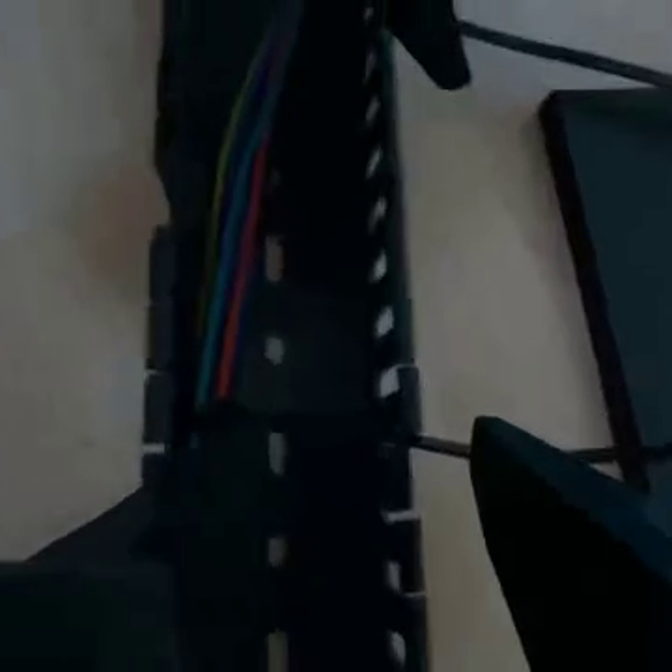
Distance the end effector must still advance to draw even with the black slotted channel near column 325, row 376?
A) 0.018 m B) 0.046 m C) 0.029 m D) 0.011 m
B
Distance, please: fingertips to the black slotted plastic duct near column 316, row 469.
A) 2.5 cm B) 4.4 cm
B
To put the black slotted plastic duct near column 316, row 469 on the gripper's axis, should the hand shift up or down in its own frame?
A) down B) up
A
